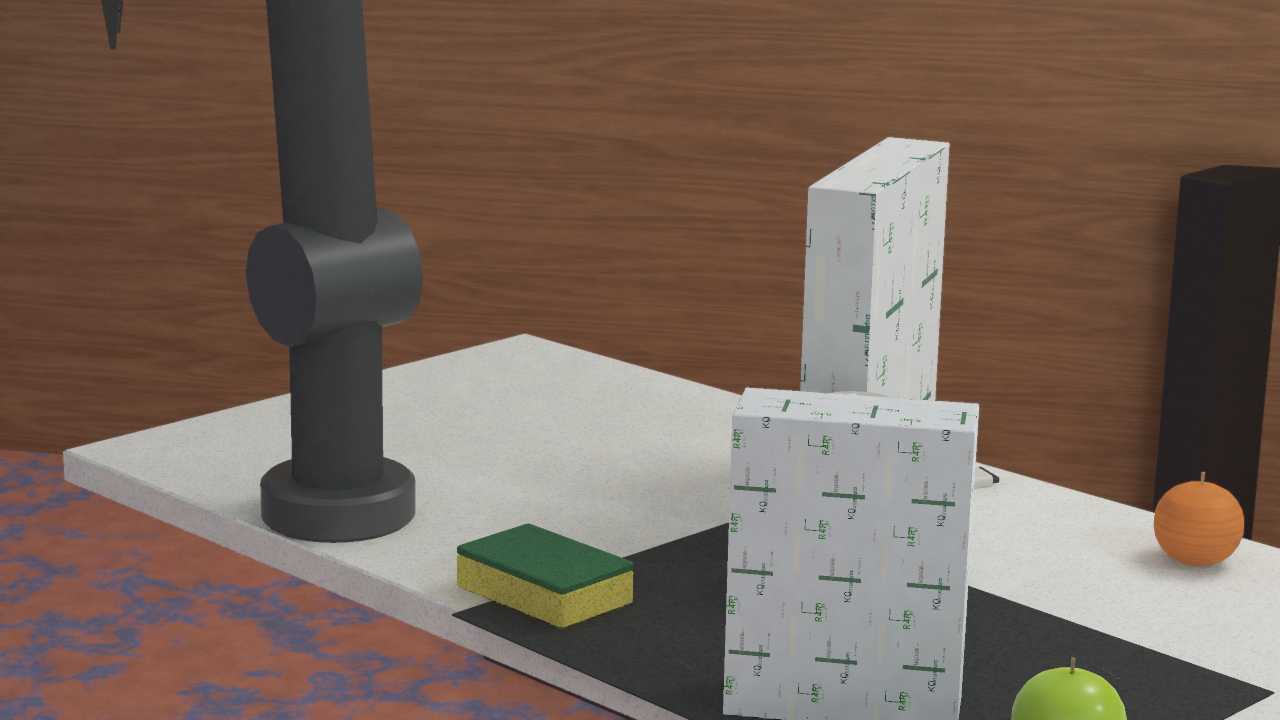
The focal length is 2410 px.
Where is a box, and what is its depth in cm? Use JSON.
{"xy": [848, 556], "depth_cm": 150.5}
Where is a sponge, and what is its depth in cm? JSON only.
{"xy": [545, 575], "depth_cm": 169.1}
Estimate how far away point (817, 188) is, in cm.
177.2
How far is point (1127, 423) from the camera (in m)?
4.338
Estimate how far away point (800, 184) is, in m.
4.323
